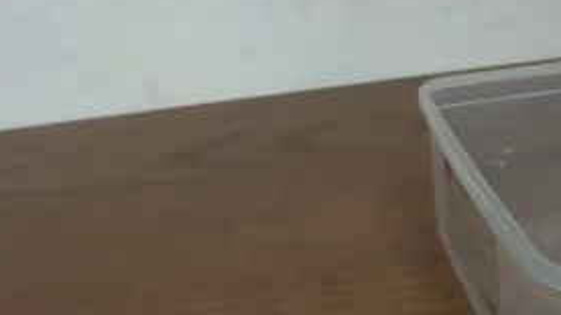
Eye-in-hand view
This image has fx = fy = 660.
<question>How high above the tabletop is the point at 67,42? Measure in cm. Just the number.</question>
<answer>7.4</answer>
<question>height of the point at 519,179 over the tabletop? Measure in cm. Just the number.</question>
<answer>3.8</answer>
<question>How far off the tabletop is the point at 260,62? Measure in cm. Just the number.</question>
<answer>3.7</answer>
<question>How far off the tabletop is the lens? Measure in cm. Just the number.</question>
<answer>25.4</answer>
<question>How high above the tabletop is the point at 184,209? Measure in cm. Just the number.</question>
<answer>0.0</answer>
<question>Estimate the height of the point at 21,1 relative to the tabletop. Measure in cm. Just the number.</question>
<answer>11.0</answer>
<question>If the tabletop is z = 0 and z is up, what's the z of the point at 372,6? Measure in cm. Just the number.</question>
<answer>7.5</answer>
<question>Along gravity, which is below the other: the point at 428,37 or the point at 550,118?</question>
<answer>point at 428,37</answer>
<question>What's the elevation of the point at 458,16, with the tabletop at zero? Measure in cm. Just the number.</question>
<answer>5.8</answer>
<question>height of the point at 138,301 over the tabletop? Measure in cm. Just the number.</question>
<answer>0.0</answer>
